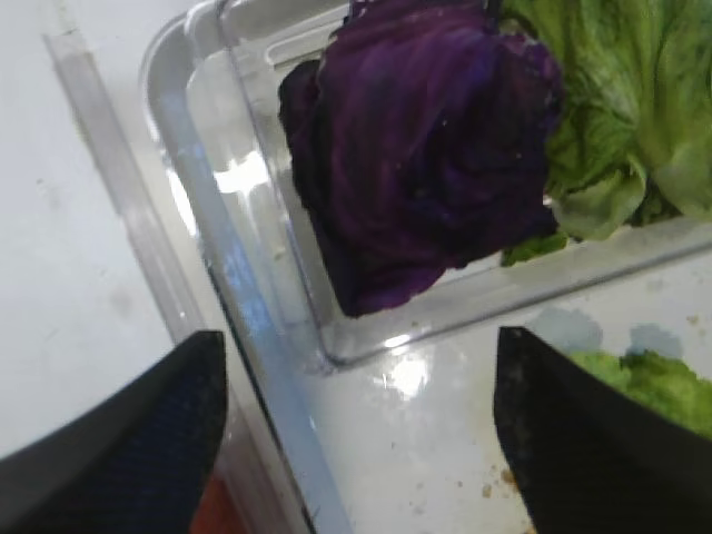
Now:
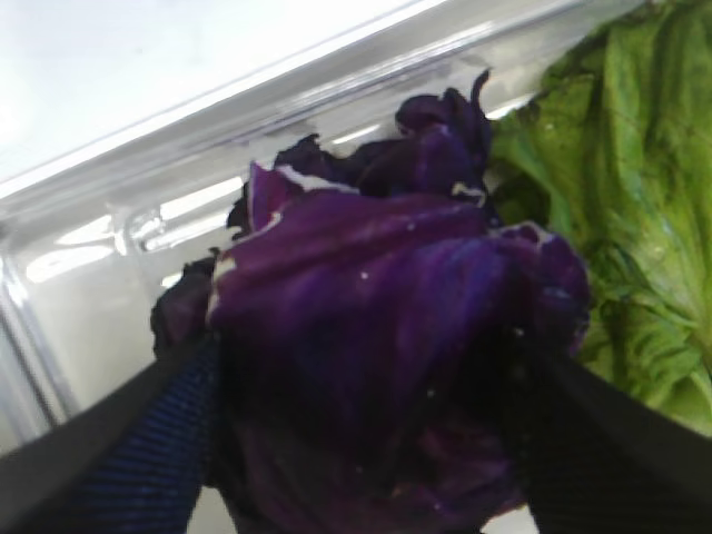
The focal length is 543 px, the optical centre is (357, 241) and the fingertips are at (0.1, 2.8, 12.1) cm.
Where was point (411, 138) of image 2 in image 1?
out of view
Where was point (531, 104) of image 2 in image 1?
out of view
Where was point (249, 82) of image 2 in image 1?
out of view
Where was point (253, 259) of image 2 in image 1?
[348, 34]
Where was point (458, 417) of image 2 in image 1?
[465, 155]
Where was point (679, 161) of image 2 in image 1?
[620, 8]
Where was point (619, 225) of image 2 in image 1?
[583, 55]
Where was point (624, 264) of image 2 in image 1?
[585, 82]
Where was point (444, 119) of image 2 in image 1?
out of view
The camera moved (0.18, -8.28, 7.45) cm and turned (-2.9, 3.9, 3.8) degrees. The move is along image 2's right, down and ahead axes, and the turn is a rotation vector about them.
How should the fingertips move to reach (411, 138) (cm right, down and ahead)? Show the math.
In image 1: out of view, so can't triangulate
Estimated depth ≈ 12.2 cm
Right of the camera = (x - centre x) × depth / focal length = (411 - 357) × 12.2 / 543 = 1.2 cm
Down from the camera = (y - centre y) × depth / focal length = (138 - 241) × 12.2 / 543 = -2.3 cm
From the fingertips = (right, down, depth) - fingertips = (1.2, -2.3, 12.2) - (0.1, 2.8, 12.1) = (1.1, -5.1, 0.1) cm
Would closing now pinch that exact spot? no
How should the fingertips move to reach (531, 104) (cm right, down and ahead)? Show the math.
In image 1: out of view, so can't triangulate
Estimated depth ≈ 14.5 cm
Right of the camera = (x - centre x) × depth / focal length = (531 - 357) × 14.5 / 543 = 4.6 cm
Down from the camera = (y - centre y) × depth / focal length = (104 - 241) × 14.5 / 543 = -3.7 cm
From the fingertips = (right, down, depth) - fingertips = (4.6, -3.7, 14.5) - (0.1, 2.8, 12.1) = (4.5, -6.5, 2.4) cm
Would closing now pinch that exact spot? no
